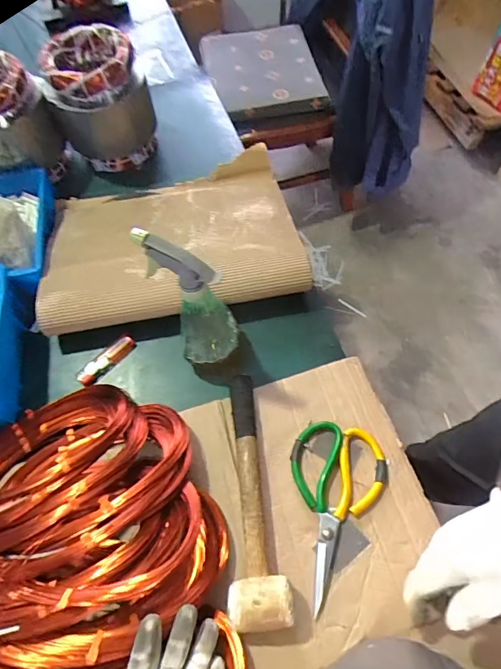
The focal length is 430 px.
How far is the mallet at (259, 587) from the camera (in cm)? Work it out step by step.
Endpoints: (247, 375), (262, 632)
Physical span ≈ 27.5 cm
Span in the image = √((262 - 247)² + (632 - 375)²) = 257 px
Depth = focal length · physical span / span in the image = 430 · 27.5 / 257 = 46.0 cm
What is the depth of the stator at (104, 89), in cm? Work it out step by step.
Endpoints: (71, 27), (130, 168)
Physical span ≈ 23.6 cm
Span in the image = √((130 - 71)² + (168 - 27)²) = 153 px
Depth = focal length · physical span / span in the image = 430 · 23.6 / 153 = 66.3 cm
